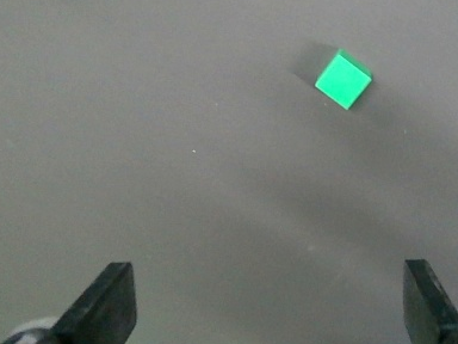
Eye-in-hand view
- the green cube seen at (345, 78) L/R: right
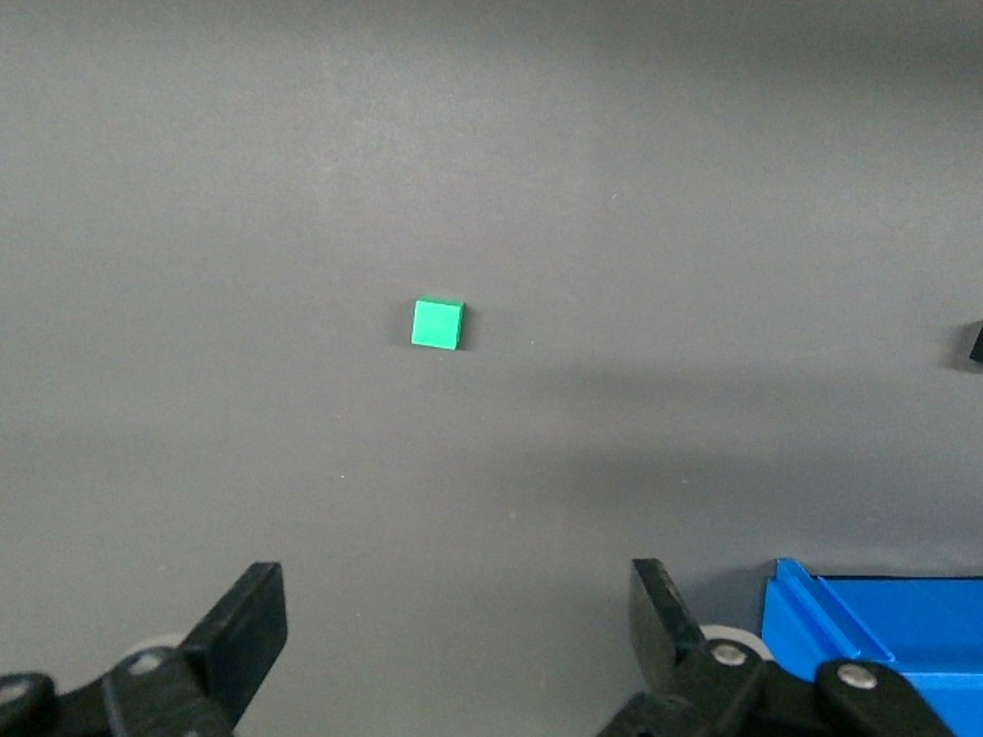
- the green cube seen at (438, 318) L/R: left
